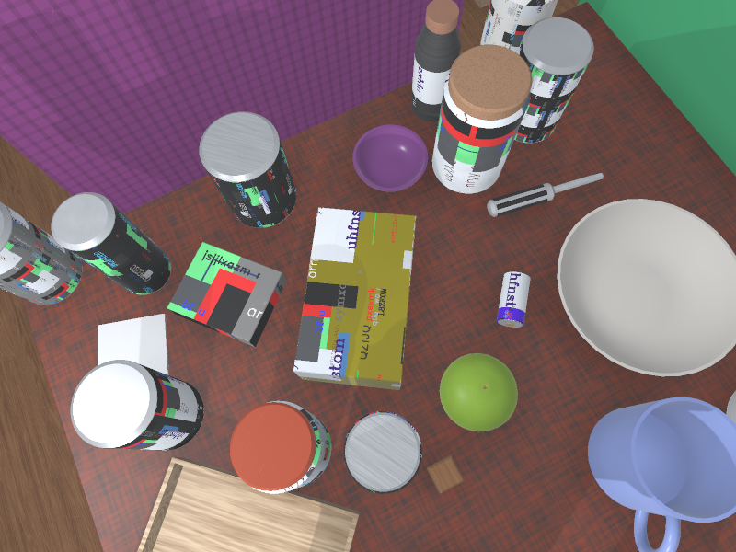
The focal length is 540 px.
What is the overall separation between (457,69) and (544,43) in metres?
0.102

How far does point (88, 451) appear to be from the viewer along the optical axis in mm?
512

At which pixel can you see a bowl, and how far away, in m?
(649, 287), 0.545 m

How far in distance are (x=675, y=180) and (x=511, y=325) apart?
10.01 inches

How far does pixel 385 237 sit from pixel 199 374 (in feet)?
0.751

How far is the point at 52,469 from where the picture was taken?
4.253ft

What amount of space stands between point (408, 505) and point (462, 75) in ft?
1.259

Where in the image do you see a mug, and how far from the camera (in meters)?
[669, 464], 0.491 meters

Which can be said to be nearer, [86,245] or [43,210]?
[86,245]

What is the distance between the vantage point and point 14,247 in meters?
0.464

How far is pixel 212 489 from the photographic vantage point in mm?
495

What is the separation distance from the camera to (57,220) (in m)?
0.442

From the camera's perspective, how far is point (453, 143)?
0.508 metres

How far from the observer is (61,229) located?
439 mm

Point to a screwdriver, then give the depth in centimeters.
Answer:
(534,196), 56.3 centimeters

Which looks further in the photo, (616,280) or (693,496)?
(616,280)

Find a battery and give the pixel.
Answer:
(513, 299)

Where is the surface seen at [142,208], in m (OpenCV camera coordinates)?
(-0.249, -0.075, 0.593)

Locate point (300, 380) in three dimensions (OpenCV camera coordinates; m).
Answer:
(-0.066, 0.103, 0.528)

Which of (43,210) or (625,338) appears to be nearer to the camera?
(625,338)

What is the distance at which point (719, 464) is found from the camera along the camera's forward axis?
44.3cm
